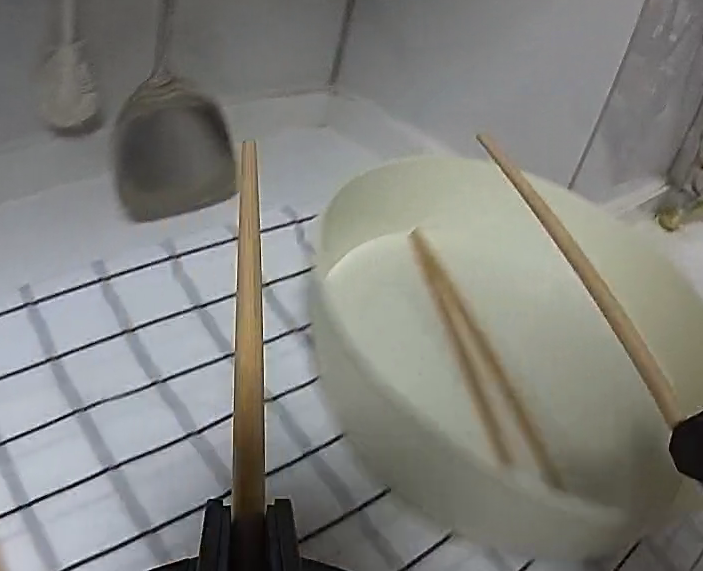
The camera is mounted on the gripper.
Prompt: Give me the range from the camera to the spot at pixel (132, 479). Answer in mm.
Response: It's 273mm away.

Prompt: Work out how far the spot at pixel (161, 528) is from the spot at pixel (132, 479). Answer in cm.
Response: Just about 3.0cm.

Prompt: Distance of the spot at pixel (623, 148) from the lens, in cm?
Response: Estimated at 50.8cm.

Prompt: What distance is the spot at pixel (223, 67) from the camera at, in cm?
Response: I'd estimate 50.8cm.

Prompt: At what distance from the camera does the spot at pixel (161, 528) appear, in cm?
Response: Somewhere near 25.8cm.

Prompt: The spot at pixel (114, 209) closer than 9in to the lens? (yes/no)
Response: No

